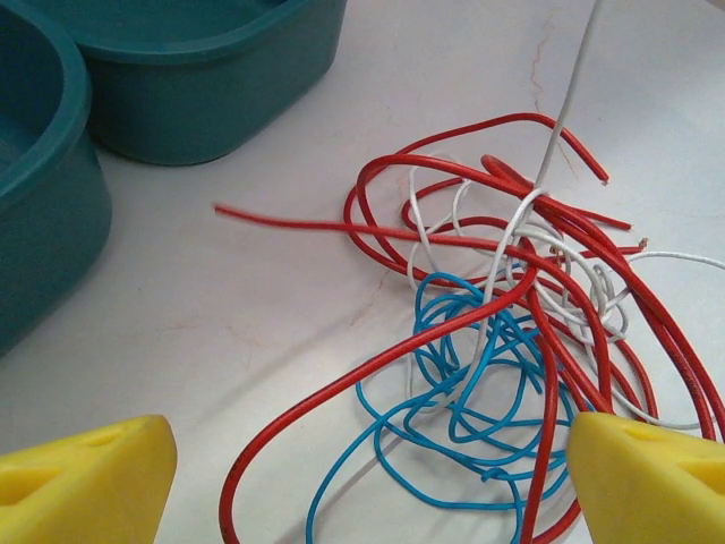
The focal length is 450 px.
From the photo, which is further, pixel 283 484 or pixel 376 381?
pixel 376 381

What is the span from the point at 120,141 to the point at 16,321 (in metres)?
0.081

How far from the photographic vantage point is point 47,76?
0.140 meters

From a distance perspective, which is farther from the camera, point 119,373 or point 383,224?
point 383,224

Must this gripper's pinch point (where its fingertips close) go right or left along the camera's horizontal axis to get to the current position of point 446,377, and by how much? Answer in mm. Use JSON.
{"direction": "right", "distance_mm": 29}

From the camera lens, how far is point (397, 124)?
240 millimetres

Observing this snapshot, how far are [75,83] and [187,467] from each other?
11.5 cm

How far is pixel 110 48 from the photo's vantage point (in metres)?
0.135

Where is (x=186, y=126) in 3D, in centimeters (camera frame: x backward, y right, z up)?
(-17.2, -6.9, 5.6)

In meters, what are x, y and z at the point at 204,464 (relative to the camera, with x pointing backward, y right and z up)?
(-0.138, -0.049, -0.060)

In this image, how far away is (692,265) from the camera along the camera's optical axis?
0.222 meters

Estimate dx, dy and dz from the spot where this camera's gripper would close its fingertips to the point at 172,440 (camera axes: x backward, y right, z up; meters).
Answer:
(0.000, -0.042, -0.001)

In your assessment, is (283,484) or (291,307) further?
(291,307)

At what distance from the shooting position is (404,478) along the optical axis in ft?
0.478

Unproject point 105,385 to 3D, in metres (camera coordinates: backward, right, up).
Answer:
(-0.145, -0.084, -0.037)

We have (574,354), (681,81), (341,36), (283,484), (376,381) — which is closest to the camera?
(283,484)

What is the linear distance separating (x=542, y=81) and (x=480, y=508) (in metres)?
0.260

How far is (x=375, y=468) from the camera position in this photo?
0.146 m

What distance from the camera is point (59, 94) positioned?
0.455 feet

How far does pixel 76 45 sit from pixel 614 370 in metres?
0.219

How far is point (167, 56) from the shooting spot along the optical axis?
13.9cm

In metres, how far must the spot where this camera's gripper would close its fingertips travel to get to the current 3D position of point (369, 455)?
0.060

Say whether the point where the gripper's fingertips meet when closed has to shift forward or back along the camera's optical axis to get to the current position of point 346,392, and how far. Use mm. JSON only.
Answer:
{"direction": "forward", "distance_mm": 64}

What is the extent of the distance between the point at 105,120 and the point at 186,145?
1.16 inches

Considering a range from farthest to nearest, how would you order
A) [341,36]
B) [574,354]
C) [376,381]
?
[341,36], [574,354], [376,381]

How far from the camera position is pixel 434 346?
171mm
